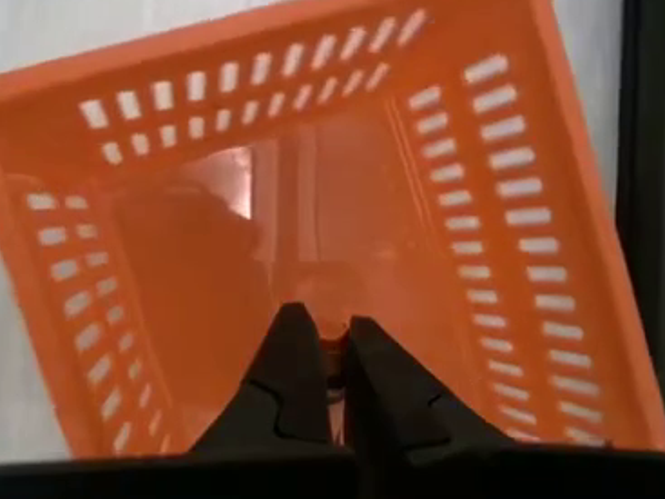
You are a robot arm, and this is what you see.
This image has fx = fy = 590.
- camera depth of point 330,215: 160 mm
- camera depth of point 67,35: 145 mm
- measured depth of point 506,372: 168 mm
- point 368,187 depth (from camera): 163 mm
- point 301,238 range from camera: 158 mm
